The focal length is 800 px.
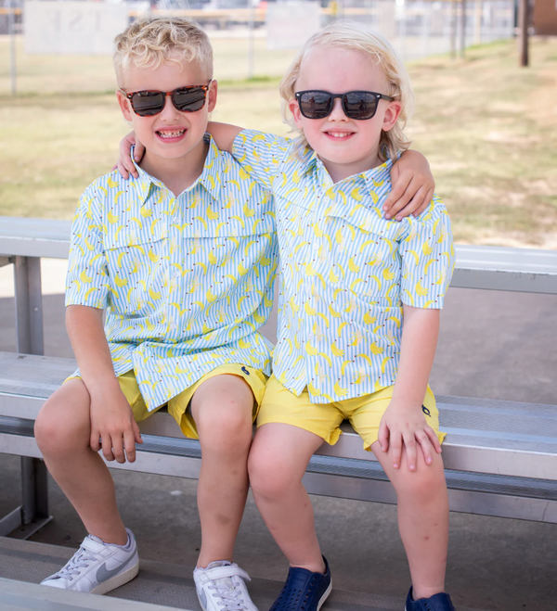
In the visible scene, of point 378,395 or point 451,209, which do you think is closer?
point 378,395

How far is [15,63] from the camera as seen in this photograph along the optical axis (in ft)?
46.0

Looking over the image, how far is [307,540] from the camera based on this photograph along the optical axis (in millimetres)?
1731

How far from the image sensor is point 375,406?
5.74 feet

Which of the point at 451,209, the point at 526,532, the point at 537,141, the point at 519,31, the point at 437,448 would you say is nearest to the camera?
the point at 437,448

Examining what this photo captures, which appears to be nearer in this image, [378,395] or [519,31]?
[378,395]

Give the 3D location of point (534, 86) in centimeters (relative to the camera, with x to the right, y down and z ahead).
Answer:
(429, -367, 1334)

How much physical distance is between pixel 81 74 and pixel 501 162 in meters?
8.45

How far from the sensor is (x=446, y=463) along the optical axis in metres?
1.68

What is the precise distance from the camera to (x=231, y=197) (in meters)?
2.00

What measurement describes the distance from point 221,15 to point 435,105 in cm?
554

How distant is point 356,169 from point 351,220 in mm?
140

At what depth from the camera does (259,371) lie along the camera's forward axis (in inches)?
75.2

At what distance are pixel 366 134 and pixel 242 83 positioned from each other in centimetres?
1215

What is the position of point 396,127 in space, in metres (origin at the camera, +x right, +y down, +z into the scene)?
(0.28, -0.42, 1.88)

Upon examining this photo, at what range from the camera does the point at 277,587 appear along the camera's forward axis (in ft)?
6.13

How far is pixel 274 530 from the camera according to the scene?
171cm

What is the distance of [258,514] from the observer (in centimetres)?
263

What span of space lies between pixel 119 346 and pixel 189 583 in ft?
1.97

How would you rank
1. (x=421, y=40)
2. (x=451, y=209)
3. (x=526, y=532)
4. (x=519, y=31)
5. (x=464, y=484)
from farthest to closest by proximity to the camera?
(x=421, y=40) > (x=519, y=31) > (x=451, y=209) > (x=526, y=532) > (x=464, y=484)

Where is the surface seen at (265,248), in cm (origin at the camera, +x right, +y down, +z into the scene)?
(-3, -14, 203)

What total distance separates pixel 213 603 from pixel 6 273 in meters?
4.03

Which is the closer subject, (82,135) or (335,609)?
(335,609)
